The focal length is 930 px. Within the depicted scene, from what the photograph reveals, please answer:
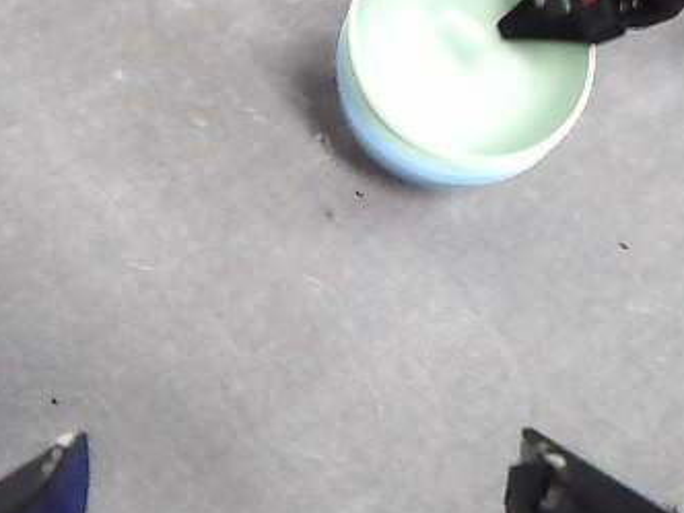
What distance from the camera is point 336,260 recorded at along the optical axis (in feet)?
1.796

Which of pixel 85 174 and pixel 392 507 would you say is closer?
pixel 392 507

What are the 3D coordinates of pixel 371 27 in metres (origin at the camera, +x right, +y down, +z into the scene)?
(0.017, -0.130, 0.536)

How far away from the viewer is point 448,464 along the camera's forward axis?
497mm

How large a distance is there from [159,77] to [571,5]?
0.836ft

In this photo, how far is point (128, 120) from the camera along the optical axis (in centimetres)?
57.5

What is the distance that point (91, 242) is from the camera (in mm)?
527

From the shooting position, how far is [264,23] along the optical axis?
2.078ft

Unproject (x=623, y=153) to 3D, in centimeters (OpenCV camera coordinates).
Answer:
(18.5, -6.8, 62.9)

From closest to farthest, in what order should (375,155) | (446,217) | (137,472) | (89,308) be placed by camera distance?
(137,472), (89,308), (375,155), (446,217)

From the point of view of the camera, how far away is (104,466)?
46.5 cm

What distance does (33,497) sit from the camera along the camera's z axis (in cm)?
10.6

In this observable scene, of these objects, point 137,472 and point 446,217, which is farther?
point 446,217

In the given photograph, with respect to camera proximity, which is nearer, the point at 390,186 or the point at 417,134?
the point at 417,134

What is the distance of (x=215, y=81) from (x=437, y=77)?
14.7 centimetres

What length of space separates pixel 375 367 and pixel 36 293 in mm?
191

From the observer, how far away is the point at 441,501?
1.595 ft

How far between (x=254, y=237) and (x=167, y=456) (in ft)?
0.459

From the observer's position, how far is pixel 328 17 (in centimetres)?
64.5

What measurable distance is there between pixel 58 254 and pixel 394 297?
19.2 cm

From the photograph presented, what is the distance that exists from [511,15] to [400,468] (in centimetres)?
26.2

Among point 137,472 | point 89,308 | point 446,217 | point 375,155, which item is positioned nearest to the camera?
point 137,472

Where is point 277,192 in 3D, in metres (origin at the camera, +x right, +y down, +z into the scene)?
(-0.039, -0.039, 0.565)
